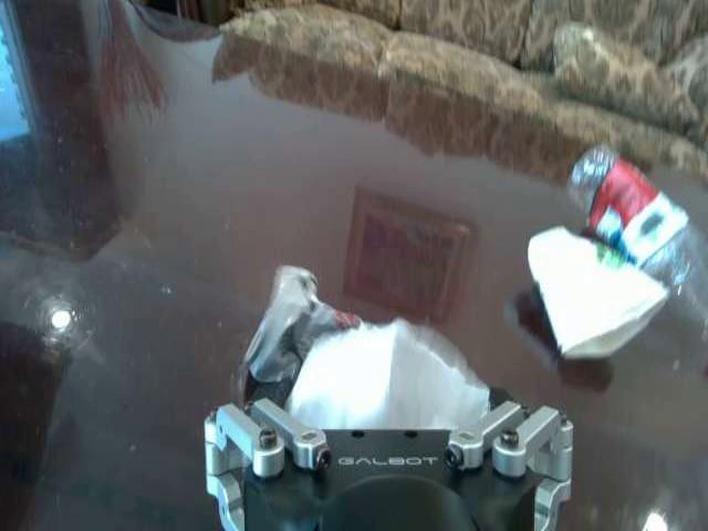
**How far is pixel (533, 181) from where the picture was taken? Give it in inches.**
22.5 inches

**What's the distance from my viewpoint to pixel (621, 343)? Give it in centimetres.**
32.4 centimetres

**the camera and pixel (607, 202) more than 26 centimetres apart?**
yep

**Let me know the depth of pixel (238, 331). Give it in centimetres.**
27.2 centimetres

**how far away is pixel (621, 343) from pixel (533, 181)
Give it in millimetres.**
294 millimetres

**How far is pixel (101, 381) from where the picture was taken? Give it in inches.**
8.9 inches

